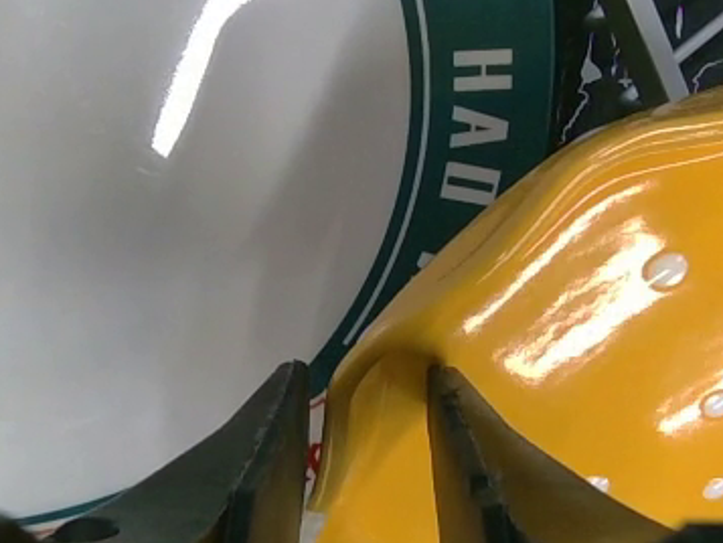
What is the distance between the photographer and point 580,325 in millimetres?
145

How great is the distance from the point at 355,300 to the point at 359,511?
0.091 meters

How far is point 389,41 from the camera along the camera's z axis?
8.92 inches

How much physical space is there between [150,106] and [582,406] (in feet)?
0.427

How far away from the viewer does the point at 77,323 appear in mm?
209

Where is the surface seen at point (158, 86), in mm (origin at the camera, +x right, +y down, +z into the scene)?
(-52, -48, 206)

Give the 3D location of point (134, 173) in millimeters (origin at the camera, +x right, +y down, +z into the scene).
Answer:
(-59, -26, 207)

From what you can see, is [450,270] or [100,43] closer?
[450,270]

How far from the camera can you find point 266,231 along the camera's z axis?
0.735ft

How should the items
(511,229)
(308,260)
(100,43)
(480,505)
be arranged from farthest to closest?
(308,260) > (100,43) > (511,229) > (480,505)

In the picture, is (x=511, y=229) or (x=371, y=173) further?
(x=371, y=173)

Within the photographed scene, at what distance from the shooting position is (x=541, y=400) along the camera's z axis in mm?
153

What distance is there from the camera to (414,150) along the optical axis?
23.6 cm

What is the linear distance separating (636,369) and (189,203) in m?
0.123

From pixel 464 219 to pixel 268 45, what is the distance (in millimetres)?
78

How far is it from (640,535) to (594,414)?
90 millimetres

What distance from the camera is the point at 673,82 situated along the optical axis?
0.180 metres

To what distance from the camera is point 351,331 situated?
23.9 centimetres

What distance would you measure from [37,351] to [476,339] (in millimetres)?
125

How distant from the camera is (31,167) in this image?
198mm

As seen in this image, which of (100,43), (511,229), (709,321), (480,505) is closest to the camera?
(480,505)

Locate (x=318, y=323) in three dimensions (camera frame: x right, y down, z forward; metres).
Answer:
(-0.013, 0.015, 0.235)
